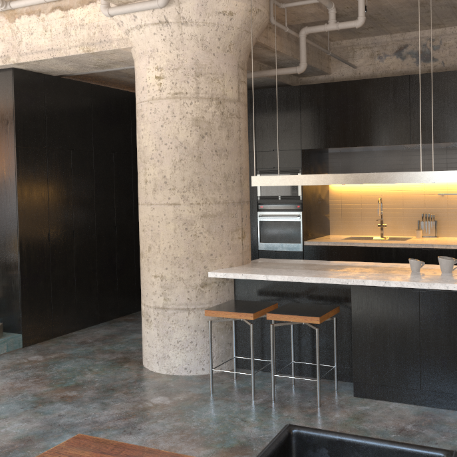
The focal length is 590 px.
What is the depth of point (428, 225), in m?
8.017
